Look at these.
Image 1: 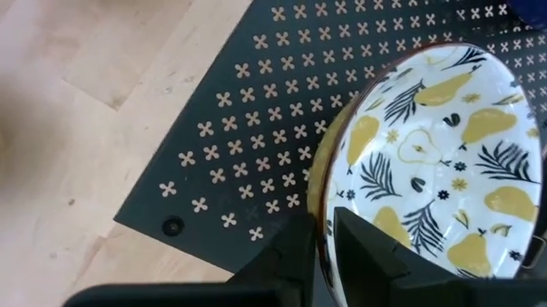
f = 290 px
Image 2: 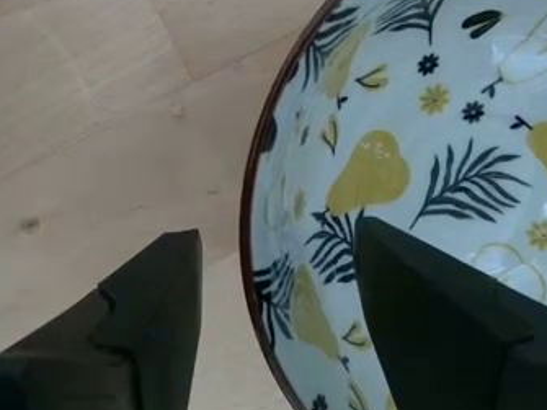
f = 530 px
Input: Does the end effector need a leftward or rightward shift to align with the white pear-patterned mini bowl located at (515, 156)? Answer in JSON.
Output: {"value": "right"}
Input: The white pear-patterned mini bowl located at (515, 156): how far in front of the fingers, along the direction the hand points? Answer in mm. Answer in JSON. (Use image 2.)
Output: {"value_mm": 33}
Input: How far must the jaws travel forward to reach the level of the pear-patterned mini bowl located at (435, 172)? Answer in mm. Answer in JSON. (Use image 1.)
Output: {"value_mm": 46}
